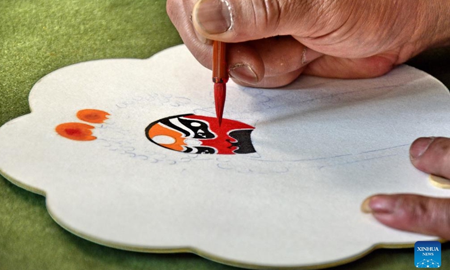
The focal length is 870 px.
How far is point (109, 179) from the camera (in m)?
0.348
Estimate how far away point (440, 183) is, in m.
0.351
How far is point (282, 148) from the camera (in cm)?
37.8
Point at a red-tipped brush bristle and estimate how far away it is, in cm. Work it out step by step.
Location: (219, 99)
Edge pixels: (219, 126), (220, 83)
Apparent size = sqrt((220 - 219)^2 + (126 - 83)^2) = 43 px
Physical size ≈ 1.9 cm
Distance = focal length * physical size / apparent size = 870 * 1.9 / 43 = 38.4 cm
